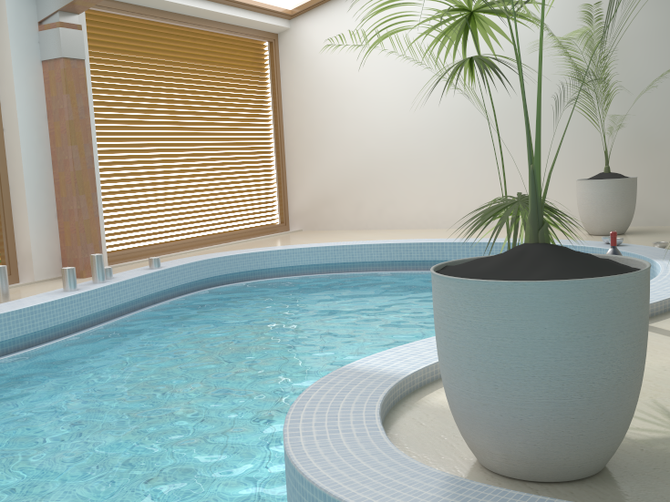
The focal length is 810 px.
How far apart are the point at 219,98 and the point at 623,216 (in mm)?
5596

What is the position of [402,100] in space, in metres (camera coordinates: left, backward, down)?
(-0.94, -11.57, -2.12)

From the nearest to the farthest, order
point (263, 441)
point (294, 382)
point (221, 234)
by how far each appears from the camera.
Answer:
point (263, 441)
point (294, 382)
point (221, 234)

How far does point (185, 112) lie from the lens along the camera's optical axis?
10770mm

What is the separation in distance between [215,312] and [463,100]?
18.1ft

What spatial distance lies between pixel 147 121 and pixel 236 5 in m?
2.16

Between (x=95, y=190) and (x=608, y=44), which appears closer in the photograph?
(x=95, y=190)

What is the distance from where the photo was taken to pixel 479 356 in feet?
7.87

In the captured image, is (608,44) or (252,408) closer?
(252,408)

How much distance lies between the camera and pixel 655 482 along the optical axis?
8.07 feet

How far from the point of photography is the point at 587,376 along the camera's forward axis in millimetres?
2322

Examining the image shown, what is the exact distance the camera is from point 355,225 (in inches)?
479

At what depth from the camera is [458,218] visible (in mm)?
11403

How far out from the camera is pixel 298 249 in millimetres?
9224

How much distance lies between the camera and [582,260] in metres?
2.48

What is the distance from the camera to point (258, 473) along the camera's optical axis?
3.33 meters

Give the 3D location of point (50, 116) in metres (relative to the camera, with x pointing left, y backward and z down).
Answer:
(2.86, -8.02, -1.36)

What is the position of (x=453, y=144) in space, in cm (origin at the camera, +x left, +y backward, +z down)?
(-162, -1131, -146)

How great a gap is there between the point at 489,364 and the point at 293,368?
9.19 feet

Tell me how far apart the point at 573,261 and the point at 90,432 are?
2.60 m

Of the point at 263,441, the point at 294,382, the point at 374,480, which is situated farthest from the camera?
the point at 294,382

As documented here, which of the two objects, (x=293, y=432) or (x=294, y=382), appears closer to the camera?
(x=293, y=432)

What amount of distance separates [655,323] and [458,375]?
260 cm
